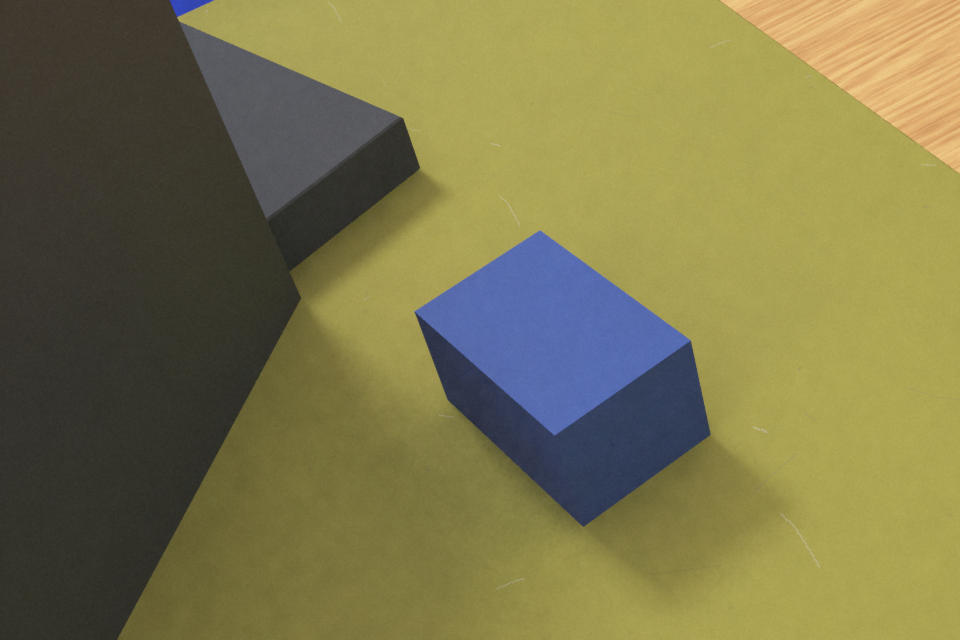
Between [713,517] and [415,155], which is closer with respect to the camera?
[713,517]

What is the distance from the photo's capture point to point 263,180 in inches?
21.70

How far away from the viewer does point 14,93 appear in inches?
15.44

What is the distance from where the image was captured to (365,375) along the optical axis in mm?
500

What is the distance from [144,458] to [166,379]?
2.6cm

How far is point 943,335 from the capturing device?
1.477ft

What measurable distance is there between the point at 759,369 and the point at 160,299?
18.3 centimetres

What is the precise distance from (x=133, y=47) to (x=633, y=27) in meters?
0.241

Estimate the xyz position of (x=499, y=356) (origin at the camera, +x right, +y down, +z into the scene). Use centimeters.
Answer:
(0.6, 1.0, 43.2)

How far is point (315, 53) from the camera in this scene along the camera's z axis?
2.158 ft

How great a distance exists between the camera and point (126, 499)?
0.445 metres

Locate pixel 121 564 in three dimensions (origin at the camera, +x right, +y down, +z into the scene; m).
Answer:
(-0.106, 0.072, 0.444)

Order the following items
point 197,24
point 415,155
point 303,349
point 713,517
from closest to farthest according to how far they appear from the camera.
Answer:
point 713,517
point 303,349
point 415,155
point 197,24

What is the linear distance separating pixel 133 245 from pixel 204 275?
0.039 meters

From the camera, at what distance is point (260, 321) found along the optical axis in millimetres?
512

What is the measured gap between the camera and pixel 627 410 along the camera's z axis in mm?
417

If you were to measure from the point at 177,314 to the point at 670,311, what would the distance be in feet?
0.513

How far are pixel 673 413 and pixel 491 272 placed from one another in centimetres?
7.3

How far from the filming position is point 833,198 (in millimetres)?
507

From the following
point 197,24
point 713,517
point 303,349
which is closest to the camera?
point 713,517

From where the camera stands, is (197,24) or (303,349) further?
(197,24)

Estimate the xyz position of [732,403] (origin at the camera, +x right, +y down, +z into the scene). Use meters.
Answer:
(0.076, 0.025, 0.451)
